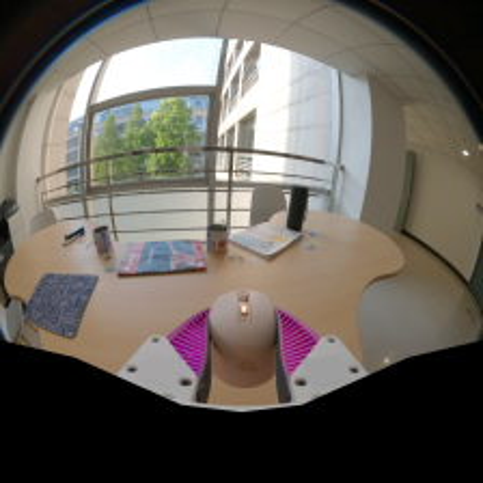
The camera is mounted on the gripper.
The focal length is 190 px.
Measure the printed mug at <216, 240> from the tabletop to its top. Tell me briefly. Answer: I'd say 3.2 in.
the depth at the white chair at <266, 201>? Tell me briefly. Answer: Estimated at 62.2 in.
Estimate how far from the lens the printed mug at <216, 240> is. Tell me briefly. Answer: It's roughly 24.1 in from the lens.
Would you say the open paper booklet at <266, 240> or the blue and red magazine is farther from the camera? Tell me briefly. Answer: The open paper booklet is further.
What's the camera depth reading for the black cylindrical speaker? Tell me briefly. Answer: About 32.5 in from the camera.
